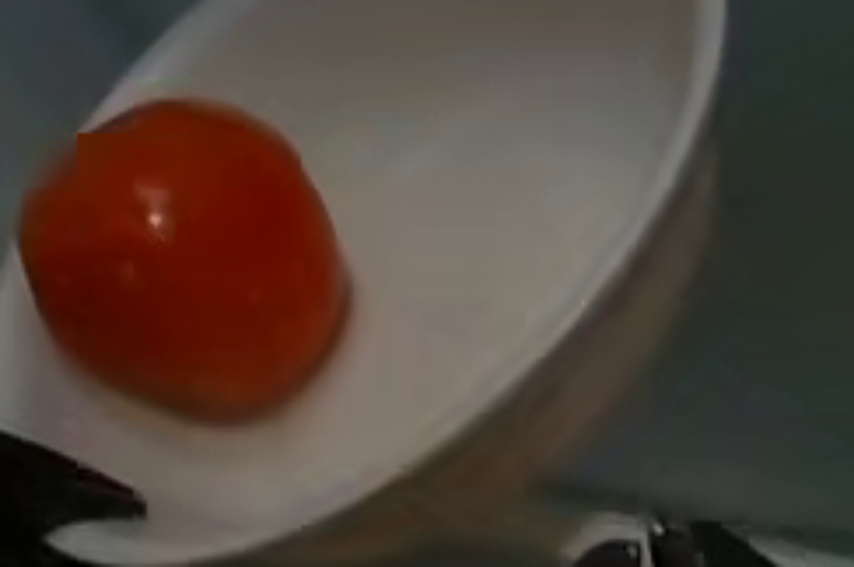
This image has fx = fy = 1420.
Give me the width of the orange-red round fruit seen at (180, 243), please.
Answer:
5.3cm.
The white bowl seen at (481, 43) is how far from the camera?
Answer:
28.4cm.
How far does the orange-red round fruit seen at (180, 243) lie from the point of view of this shot?
Answer:
24.3cm.
